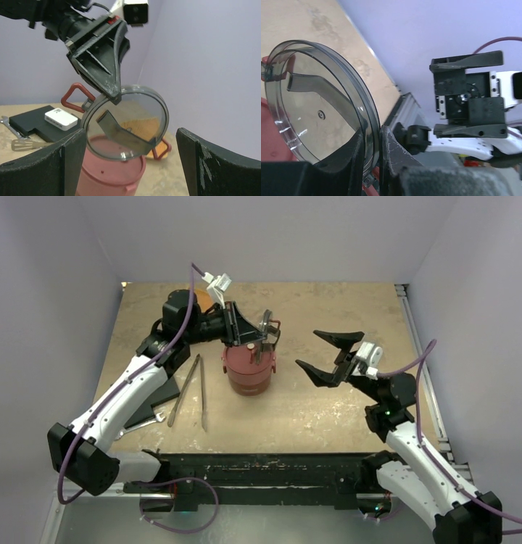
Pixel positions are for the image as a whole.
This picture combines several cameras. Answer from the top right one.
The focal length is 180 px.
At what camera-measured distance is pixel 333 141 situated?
0.601 ft

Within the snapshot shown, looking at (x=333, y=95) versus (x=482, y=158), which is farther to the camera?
(x=482, y=158)

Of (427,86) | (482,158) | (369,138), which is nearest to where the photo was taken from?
(369,138)

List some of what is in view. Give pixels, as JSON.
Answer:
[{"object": "smoky clear top lid", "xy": [319, 118]}]

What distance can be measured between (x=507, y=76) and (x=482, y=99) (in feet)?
0.19

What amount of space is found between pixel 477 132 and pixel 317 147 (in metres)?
0.22

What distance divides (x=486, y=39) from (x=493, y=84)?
1.389ft

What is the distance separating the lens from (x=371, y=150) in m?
0.14

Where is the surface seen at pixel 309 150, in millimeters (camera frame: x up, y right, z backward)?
(-60, -94, -196)

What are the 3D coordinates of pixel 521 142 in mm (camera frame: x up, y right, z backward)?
(-121, 352, -485)

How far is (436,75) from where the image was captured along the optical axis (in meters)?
0.29

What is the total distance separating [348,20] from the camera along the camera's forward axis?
69.6cm

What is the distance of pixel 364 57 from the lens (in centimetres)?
70.0

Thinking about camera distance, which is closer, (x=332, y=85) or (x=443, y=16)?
(x=332, y=85)

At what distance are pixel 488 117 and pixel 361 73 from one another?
480 millimetres

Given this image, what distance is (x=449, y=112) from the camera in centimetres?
29.4

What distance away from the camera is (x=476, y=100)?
274 mm

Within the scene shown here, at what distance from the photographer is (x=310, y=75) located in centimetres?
16.6
